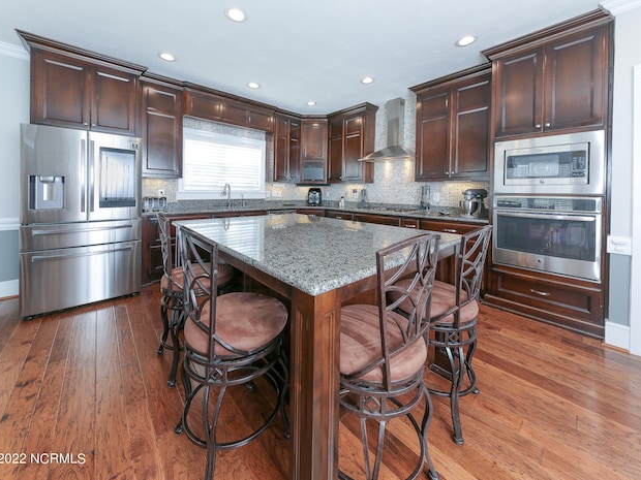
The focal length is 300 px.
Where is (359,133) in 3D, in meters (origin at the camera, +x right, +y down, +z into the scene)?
(0.66, -1.82, 5.12)

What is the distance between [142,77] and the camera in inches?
142

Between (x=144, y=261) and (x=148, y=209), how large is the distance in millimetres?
687

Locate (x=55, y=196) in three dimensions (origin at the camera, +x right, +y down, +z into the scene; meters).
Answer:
(-2.53, -0.41, 2.81)

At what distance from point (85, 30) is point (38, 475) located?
346cm

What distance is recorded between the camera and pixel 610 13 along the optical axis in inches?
93.9

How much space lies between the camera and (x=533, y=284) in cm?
290

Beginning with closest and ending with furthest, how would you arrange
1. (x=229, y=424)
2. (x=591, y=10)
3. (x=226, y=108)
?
1. (x=229, y=424)
2. (x=591, y=10)
3. (x=226, y=108)

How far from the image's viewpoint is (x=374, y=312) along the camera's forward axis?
1374mm

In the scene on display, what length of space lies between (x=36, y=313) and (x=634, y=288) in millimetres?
5068

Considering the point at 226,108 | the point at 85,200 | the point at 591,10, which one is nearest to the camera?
the point at 591,10

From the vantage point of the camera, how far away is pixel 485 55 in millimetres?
3141

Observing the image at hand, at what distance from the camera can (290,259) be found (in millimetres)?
1204

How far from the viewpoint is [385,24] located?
2665 millimetres

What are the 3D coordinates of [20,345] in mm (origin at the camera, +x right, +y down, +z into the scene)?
(-2272, 797, 2233)

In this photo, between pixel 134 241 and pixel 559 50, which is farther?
pixel 134 241

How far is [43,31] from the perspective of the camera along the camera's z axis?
2765 mm

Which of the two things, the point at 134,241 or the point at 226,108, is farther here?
the point at 226,108

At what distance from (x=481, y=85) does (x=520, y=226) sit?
1.73 meters

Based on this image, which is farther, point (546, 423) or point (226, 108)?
point (226, 108)

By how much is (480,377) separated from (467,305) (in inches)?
29.4

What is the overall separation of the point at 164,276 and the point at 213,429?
3.61 ft

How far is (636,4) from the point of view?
2.26 metres
